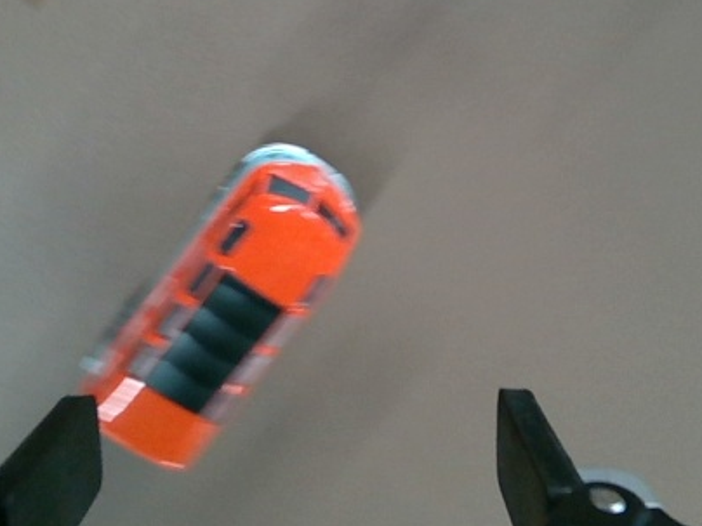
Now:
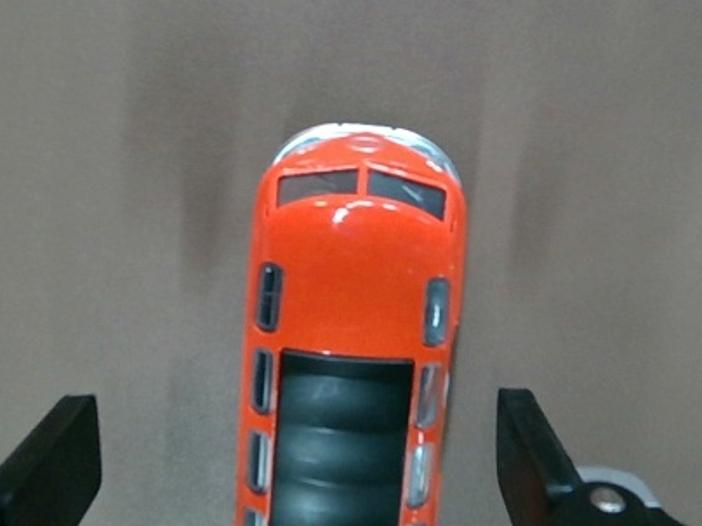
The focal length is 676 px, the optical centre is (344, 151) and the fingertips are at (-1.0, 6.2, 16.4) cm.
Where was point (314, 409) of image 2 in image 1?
[224, 307]
